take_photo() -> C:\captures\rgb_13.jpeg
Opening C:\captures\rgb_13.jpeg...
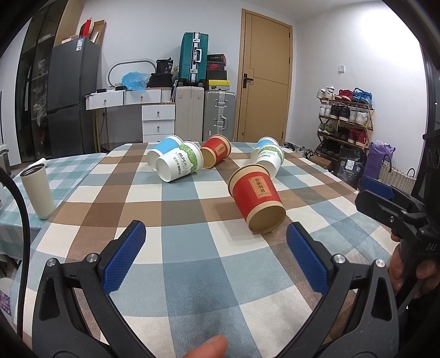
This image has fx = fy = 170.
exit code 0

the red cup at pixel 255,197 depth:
8.3 inches
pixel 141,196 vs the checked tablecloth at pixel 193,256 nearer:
the checked tablecloth at pixel 193,256
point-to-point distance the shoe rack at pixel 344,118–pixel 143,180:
75.6 inches
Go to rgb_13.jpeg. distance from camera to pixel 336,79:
61.6 inches
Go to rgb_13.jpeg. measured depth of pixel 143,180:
13.4 inches
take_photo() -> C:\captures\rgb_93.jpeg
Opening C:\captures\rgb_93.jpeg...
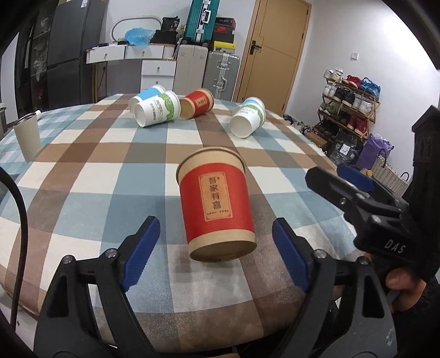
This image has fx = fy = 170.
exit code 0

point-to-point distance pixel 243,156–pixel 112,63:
86.9 inches
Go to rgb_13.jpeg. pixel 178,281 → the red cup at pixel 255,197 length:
5.4 inches
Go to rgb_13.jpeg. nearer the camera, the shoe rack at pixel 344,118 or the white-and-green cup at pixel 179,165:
the white-and-green cup
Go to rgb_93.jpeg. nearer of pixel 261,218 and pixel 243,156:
pixel 261,218
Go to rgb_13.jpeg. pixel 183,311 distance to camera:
4.4 inches
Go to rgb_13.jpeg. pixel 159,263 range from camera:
6.4 inches
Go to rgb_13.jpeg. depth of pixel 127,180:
13.2 inches
